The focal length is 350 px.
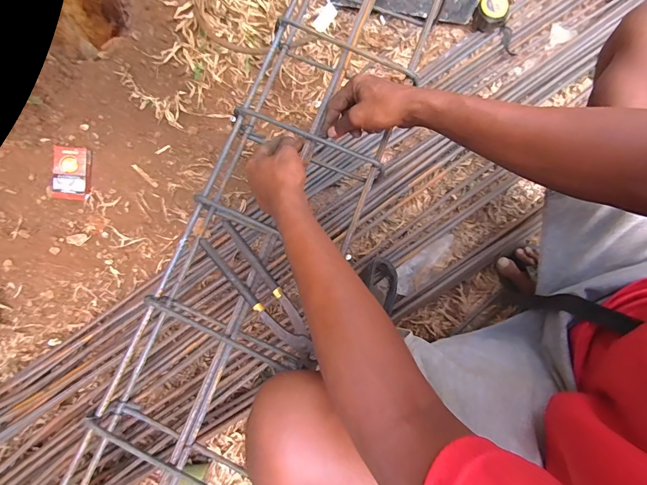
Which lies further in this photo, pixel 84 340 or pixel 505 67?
pixel 505 67

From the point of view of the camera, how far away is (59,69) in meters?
0.659

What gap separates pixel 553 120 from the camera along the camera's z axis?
1.142ft

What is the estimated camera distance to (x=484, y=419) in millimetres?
313

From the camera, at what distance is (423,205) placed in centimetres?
78.6

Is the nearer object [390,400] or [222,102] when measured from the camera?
[390,400]

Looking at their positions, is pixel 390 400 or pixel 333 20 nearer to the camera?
pixel 390 400

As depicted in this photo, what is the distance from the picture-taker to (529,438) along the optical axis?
0.318 meters

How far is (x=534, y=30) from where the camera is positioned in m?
0.889

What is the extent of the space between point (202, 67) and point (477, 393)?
2.440 ft

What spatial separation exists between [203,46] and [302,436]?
2.463ft

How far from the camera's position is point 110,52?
26.60 inches

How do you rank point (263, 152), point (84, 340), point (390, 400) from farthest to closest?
point (84, 340)
point (263, 152)
point (390, 400)

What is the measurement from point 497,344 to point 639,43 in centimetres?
42.2

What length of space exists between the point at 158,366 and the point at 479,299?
0.654 m

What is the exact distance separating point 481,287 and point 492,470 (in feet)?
1.978

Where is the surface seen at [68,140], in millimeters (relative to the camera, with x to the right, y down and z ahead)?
(-491, -196, 667)

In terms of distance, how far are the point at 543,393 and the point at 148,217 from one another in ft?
2.321

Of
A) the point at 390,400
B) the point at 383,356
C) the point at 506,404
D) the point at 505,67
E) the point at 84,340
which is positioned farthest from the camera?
the point at 505,67

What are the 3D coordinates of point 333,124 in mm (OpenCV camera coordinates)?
(14, -175, 514)

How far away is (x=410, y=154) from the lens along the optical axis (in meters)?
0.778

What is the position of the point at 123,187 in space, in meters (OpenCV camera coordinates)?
(-0.394, -0.109, 0.684)

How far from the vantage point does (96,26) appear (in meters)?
0.640
